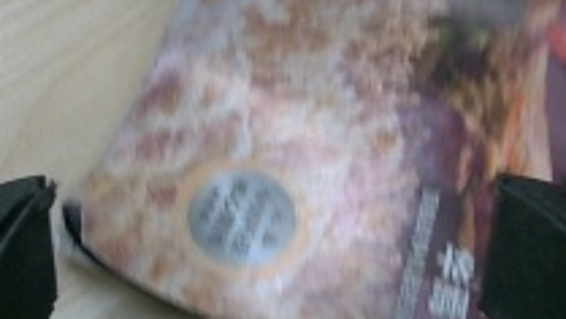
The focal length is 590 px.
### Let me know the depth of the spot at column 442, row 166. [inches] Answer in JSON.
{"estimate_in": 5.7}

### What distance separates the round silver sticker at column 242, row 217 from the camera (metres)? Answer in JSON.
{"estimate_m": 0.136}

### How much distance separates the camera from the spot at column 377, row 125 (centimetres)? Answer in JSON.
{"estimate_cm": 14.9}

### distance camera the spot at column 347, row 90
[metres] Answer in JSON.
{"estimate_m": 0.153}

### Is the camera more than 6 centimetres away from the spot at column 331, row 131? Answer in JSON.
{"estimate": true}

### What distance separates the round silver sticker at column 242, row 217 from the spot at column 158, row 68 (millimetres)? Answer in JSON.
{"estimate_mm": 49}

